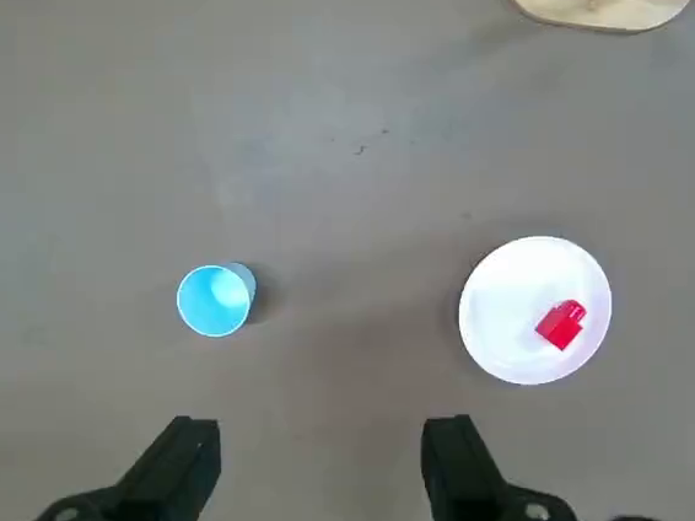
Q1. What's the distance from my viewpoint to point (247, 295) (inches)?
A1. Estimated at 20.7 in.

Q2. What's the 3D distance point (240, 476) to point (300, 50) (inches)?
A2. approx 21.1 in

Q3. Point (76, 226) — depth (inches)?
A3. Point (76, 226) sits about 22.5 in away.

Q4. Estimate the real-world distance between point (592, 65) and point (145, 39). I need it in inches.
A4. I get 19.8 in.

Q5. Find the depth of point (145, 39). I need it in inches.
A5. Somewhere near 21.2 in.

